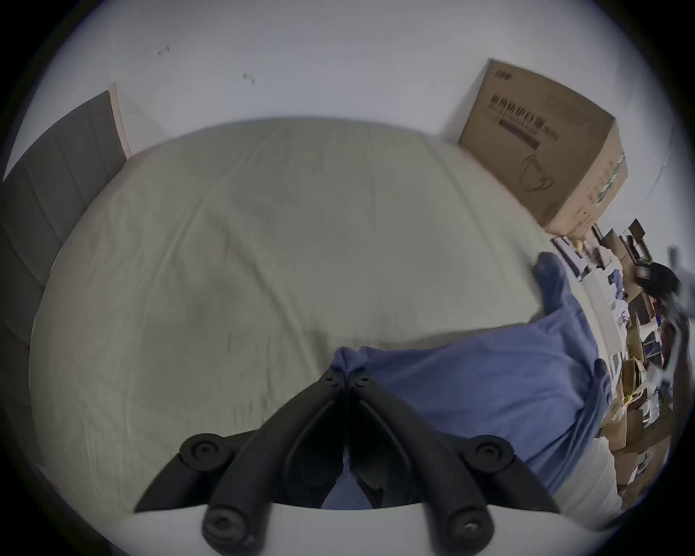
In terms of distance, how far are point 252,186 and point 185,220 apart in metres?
0.125

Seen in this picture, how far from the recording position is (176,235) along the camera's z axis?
0.735 feet

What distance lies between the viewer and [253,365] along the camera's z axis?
16.1 cm

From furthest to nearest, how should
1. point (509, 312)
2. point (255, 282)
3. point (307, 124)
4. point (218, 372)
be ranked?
1. point (307, 124)
2. point (509, 312)
3. point (255, 282)
4. point (218, 372)

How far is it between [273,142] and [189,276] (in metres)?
0.401

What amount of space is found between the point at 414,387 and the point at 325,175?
1.161ft

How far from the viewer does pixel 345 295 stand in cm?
21.4

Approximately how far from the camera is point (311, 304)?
0.203m

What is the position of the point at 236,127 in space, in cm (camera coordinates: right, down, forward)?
(-37.5, -51.1, 50.0)

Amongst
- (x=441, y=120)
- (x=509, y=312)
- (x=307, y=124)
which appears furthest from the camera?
(x=441, y=120)

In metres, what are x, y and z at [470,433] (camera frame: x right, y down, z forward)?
(0.117, 0.148, 0.136)

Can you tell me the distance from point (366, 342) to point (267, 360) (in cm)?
9.4

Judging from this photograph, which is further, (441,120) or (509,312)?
(441,120)

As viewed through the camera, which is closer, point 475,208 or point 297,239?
point 297,239

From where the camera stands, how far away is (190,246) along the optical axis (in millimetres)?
218

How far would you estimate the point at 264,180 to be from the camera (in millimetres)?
313

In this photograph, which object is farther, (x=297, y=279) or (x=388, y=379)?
(x=297, y=279)

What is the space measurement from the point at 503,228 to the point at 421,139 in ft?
1.614

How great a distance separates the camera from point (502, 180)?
57.9 centimetres

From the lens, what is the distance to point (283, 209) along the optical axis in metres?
0.276

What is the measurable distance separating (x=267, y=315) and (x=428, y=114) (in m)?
0.954

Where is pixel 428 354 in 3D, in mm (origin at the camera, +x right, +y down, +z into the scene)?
(76, 72, 177)

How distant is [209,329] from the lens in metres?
0.169
